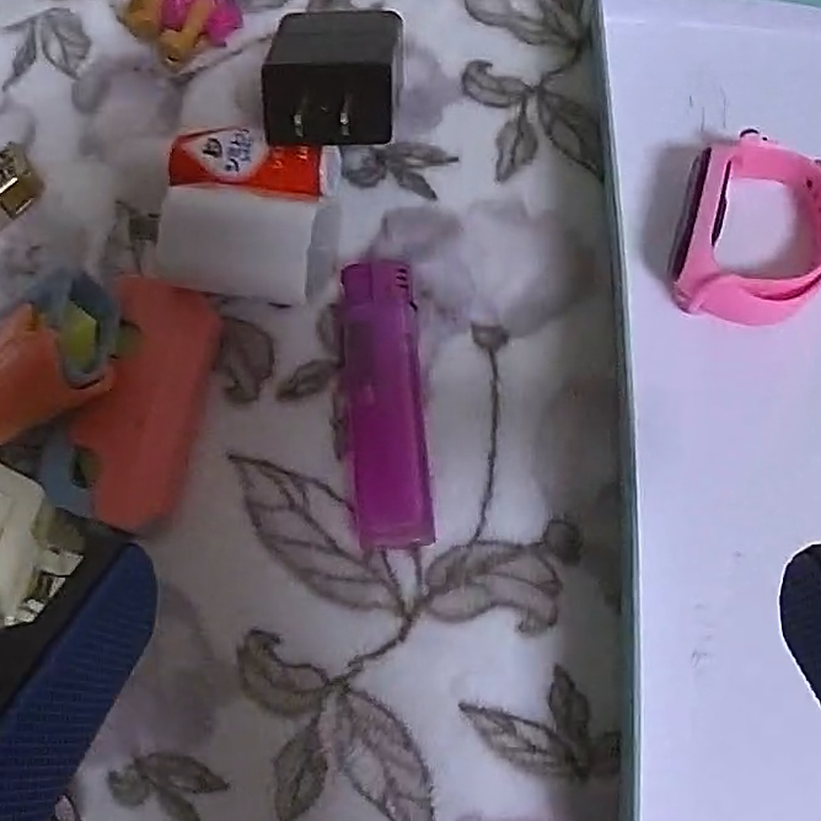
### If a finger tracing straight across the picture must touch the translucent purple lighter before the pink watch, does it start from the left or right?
Left

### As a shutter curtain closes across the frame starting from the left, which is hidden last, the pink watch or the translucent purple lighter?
The pink watch

